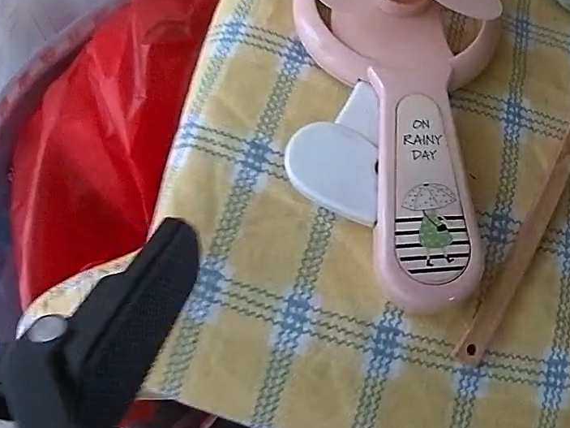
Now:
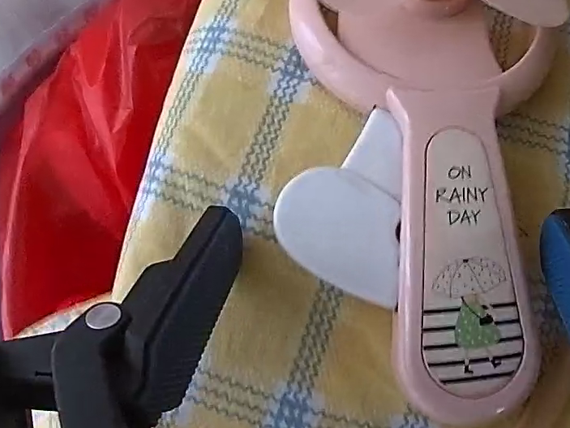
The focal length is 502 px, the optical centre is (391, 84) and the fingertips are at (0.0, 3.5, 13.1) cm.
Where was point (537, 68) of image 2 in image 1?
[481, 54]
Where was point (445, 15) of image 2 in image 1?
[411, 13]
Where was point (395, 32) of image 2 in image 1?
[373, 26]
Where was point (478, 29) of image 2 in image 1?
[436, 24]
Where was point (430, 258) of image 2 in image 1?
[400, 183]
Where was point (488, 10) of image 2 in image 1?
[445, 11]
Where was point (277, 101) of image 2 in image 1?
[284, 78]
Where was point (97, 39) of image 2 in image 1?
[112, 39]
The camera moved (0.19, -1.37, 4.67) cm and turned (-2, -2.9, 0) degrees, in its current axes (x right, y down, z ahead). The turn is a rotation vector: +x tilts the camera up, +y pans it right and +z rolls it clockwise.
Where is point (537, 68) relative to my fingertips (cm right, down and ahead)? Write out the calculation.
Same point in image 1: (481, 54)
Lens distortion: small
Corrected for the turn = (481, 54) rotated by (2, 2.9, 0) degrees = (508, 36)
Parallax in y = 36 − 68 = -32 px
Pixels from centre = 36 − 84 = -48 px
Depth = (focal length × move down − pixels from centre × move ahead) ÷ parallax = (502 × (-1.37) − (-48) × 4.67) ÷ (-32) = (-687.74 − (-224.16)) ÷ (-32) = -463.58 ÷ (-32) = 14.5 cm
Right of the camera = (x − centre x) × depth ÷ focal length = (537 − 391) × 14.5 ÷ 502 = 4.2 cm
Down from the camera = (y − centre y) × depth ÷ focal length = (68 − 84) × 14.5 ÷ 502 = -0.5 cm
From the fingertips = (right, down, depth) − fingertips = (4.2, -0.5, 14.5) − (0.0, 3.5, 13.1) = (4.2, -4.0, 1.4) cm
If I closed now, would that point be between the fingertips? no
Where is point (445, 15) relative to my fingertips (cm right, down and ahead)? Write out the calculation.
Same point in image 1: (411, 13)
Lens distortion: small
Corrected for the turn = (411, 13) rotated by (2, 2.9, 0) degrees = (437, -5)
Parallax in y = -5 − 15 = -20 px
Pixels from centre = -5 − 84 = -89 px
Depth = (focal length × move down − pixels from centre × move ahead) ÷ parallax = (502 × (-1.37) − (-89) × 4.67) ÷ (-20) = (-687.74 − (-415.63)) ÷ (-20) = -272.11 ÷ (-20) = 13.6 cm
Right of the camera = (x − centre x) × depth ÷ focal length = (445 − 391) × 13.6 ÷ 502 = 1.5 cm
Down from the camera = (y − centre y) × depth ÷ focal length = (15 − 84) × 13.6 ÷ 502 = -1.9 cm
From the fingertips = (right, down, depth) − fingertips = (1.5, -1.9, 13.6) − (0.0, 3.5, 13.1) = (1.5, -5.4, 0.5) cm
If I closed now, would that point be between the fingertips? no
